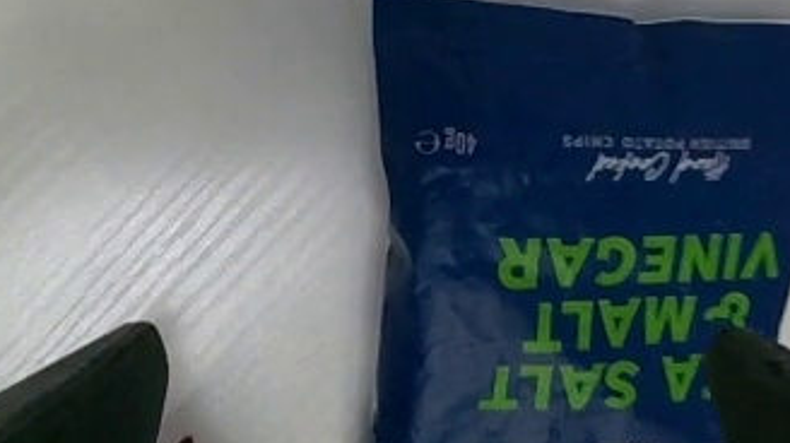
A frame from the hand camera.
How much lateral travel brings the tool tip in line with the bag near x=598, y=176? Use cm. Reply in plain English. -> Centering the tool tip on the bag near x=598, y=176 calls for a sideways translation of 3.7 cm to the right.
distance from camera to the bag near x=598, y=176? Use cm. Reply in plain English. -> The z-distance from the camera to the bag near x=598, y=176 is 22.9 cm.
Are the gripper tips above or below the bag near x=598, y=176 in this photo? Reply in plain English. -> In the photo, the gripper tips are below the bag near x=598, y=176.
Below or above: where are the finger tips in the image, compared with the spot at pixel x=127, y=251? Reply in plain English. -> In the image, the finger tips are below the spot at pixel x=127, y=251.
